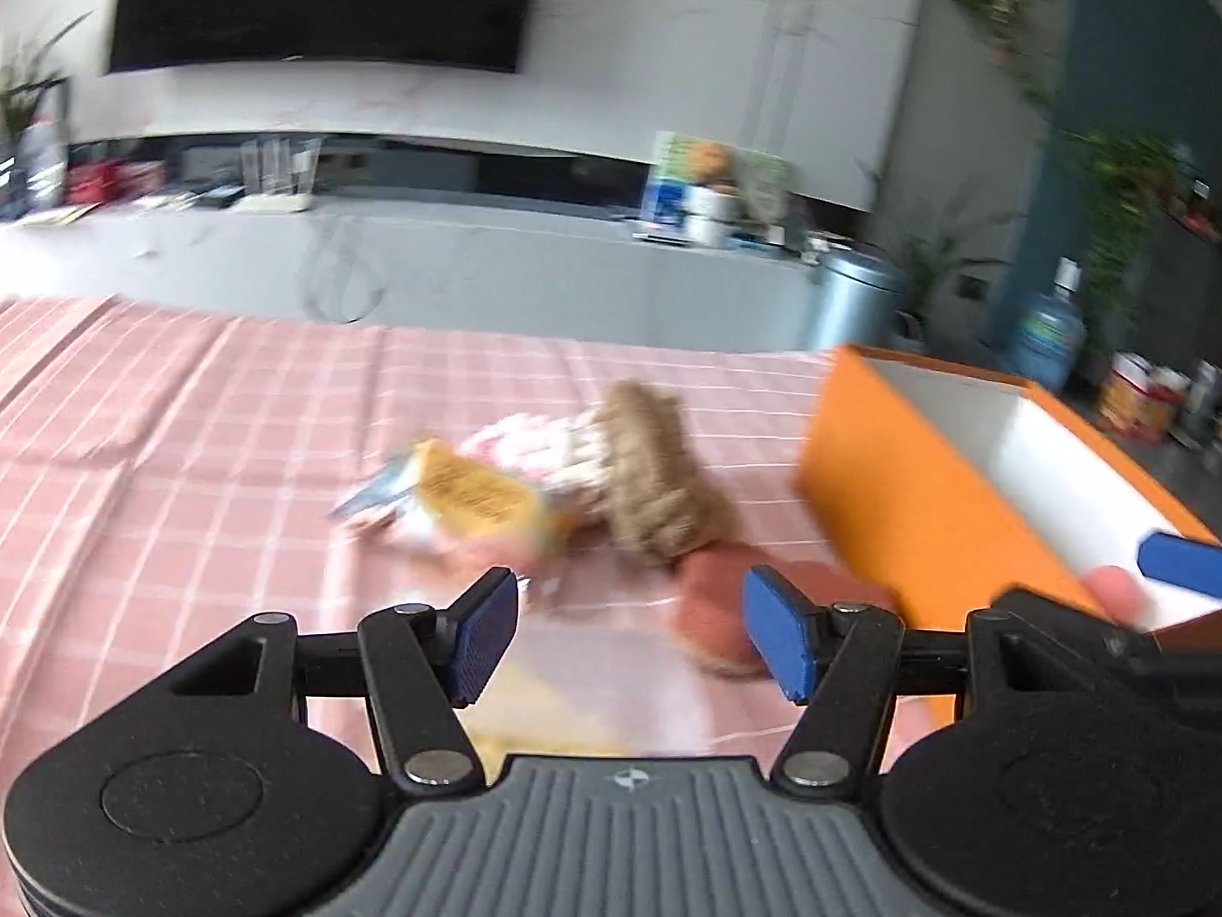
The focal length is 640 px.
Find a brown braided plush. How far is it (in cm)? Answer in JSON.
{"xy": [667, 511], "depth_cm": 32.5}
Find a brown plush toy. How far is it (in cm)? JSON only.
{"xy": [705, 624], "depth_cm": 29.1}
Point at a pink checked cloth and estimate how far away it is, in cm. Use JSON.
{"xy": [141, 471], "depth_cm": 33.1}
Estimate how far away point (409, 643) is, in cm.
8.6
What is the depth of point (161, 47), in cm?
112.1
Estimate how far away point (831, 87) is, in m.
1.71
